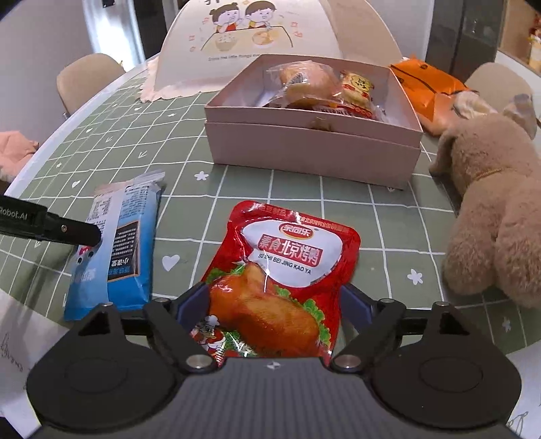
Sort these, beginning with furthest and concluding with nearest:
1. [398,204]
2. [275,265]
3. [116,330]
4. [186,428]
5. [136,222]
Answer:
[398,204] > [136,222] > [275,265] > [116,330] > [186,428]

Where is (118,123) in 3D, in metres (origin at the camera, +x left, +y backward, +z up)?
(0.272, -0.353, 0.184)

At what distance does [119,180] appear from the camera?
0.256m

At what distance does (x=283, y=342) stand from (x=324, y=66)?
0.970 feet

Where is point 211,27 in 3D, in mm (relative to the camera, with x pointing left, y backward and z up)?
(117, -350, 376)

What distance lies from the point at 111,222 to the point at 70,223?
0.161ft

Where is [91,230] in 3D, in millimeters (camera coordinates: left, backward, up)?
(149, -168, -2)

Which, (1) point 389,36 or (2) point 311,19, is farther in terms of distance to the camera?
(1) point 389,36

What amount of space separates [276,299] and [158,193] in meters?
0.166

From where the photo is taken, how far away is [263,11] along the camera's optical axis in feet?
1.085

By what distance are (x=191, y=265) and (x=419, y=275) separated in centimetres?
17.8

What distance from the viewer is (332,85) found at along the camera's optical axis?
239 millimetres

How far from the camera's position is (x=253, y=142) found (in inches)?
8.92

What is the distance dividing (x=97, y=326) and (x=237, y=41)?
0.471 meters

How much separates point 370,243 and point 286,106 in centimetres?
16.0

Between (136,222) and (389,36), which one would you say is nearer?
(136,222)

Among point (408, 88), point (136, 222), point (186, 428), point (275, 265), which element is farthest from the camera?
point (408, 88)

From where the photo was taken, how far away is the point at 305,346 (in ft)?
0.385

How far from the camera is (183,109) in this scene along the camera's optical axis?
348 mm

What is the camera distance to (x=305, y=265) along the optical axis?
15.0cm

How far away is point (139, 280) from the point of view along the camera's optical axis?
160 mm

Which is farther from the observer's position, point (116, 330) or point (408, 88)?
point (408, 88)

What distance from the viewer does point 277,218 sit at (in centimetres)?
18.4
